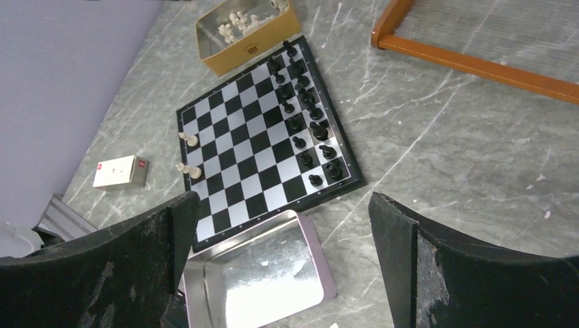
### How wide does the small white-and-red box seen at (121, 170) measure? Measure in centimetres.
Something like 6.2 centimetres.

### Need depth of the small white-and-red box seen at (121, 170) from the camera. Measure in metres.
Roughly 0.561 metres from the viewpoint.

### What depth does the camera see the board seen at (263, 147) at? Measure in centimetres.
Close to 46.0 centimetres.

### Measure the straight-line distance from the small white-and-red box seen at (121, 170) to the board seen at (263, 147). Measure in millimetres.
Roughly 303 millimetres.

